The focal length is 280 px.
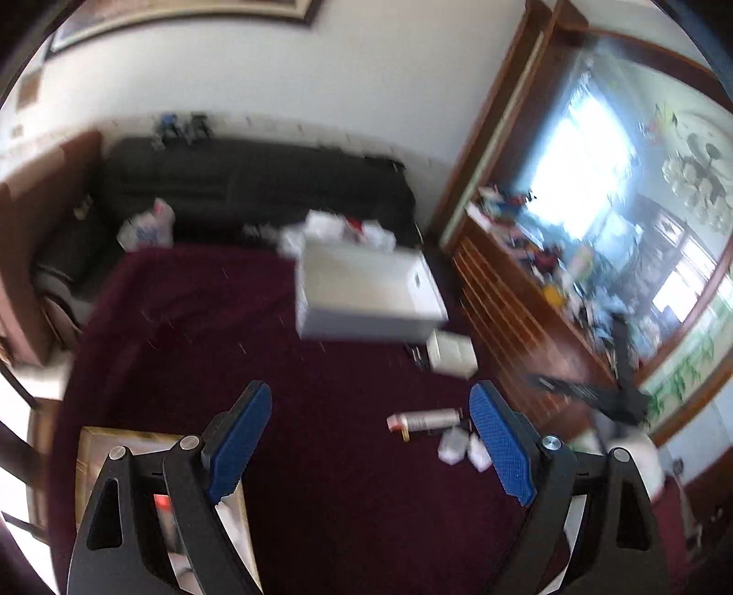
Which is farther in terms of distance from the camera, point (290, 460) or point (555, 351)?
point (555, 351)

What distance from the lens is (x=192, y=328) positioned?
41.6 centimetres

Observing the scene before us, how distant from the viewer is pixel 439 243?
1676 millimetres

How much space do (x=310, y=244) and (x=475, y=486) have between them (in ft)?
1.779

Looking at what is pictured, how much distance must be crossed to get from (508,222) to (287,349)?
4.007 feet

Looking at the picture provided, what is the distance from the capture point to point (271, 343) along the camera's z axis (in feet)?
1.529

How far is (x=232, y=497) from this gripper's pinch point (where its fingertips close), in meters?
0.262

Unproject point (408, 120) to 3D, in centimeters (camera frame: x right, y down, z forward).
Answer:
(24.0, -111.7, 137.7)

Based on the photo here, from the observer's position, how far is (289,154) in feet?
4.022

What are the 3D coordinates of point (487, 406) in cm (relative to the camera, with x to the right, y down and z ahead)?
(4.5, 3.7, 9.4)

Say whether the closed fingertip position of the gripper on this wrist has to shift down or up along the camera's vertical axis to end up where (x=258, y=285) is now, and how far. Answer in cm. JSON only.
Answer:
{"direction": "up", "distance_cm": 8.2}

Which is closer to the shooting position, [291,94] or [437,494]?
[437,494]

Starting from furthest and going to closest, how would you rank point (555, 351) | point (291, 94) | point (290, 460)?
point (291, 94) → point (555, 351) → point (290, 460)

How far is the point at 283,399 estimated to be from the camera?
399 mm

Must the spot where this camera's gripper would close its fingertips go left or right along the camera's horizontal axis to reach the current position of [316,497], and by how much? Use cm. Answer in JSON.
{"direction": "left", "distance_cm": 6.8}

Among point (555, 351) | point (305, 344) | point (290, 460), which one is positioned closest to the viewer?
point (290, 460)

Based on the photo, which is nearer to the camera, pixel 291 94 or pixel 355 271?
pixel 355 271

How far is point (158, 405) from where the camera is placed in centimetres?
30.1

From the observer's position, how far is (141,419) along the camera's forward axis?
27.1 cm

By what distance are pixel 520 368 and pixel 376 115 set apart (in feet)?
4.950

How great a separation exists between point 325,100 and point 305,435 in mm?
1552

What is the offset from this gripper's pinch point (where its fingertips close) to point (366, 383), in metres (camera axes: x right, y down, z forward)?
(-0.002, 0.096, 0.347)

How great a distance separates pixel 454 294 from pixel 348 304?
881 mm

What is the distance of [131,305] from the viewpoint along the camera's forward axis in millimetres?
387

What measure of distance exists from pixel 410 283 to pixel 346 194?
37.44 inches

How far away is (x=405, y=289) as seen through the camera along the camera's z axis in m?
0.659

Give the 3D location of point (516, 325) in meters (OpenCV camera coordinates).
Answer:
(0.638, 0.074, 1.081)
